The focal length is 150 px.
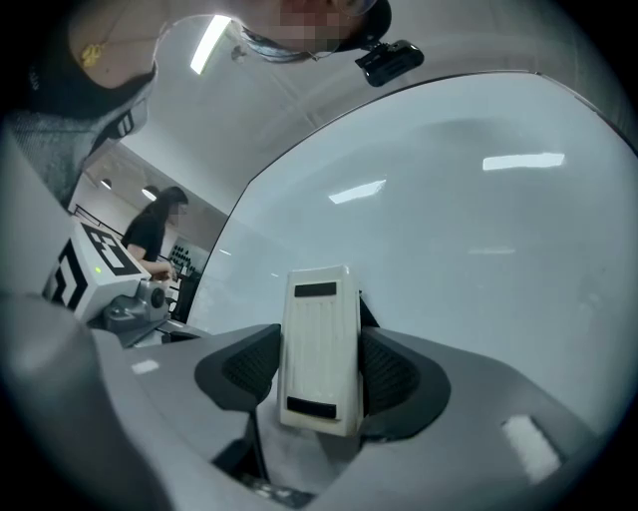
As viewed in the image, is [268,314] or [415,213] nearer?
[415,213]

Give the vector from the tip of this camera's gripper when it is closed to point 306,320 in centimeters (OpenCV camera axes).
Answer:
(-0.2, -0.9, -1.3)

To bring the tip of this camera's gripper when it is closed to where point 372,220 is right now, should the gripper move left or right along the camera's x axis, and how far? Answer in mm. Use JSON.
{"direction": "right", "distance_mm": 68}

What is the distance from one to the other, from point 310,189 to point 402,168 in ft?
0.591

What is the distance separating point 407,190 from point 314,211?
0.485ft

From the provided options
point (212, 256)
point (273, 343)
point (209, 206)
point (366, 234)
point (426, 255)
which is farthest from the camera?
point (209, 206)

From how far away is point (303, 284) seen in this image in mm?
102

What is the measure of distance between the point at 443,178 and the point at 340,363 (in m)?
0.203

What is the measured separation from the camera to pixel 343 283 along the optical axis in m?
0.098

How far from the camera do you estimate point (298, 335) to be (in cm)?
9.0

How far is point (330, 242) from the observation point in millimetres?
198

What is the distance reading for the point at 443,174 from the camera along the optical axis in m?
0.132

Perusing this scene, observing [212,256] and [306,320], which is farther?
[212,256]

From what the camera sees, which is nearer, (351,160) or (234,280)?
(351,160)

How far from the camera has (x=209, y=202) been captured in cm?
215.0

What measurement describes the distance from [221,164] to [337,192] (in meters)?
2.599

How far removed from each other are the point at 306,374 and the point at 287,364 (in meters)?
0.014

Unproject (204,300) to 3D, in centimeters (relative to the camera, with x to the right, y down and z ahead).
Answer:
(-42.5, 17.2, 46.1)

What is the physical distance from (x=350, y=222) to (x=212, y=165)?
2.669m

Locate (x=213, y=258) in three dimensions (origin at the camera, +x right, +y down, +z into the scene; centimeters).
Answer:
(-47.6, 2.2, 59.0)

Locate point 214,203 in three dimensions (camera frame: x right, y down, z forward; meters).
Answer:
(-1.830, -0.880, 2.224)

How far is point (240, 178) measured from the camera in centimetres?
232.4

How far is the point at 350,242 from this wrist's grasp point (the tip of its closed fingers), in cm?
10.7

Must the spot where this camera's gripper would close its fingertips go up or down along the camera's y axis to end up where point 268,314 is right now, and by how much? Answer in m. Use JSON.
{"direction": "down", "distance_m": 0.040}

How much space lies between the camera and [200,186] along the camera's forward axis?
1949 millimetres

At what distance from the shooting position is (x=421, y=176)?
0.491 feet

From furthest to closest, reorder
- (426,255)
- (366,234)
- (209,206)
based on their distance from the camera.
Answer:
1. (209,206)
2. (366,234)
3. (426,255)
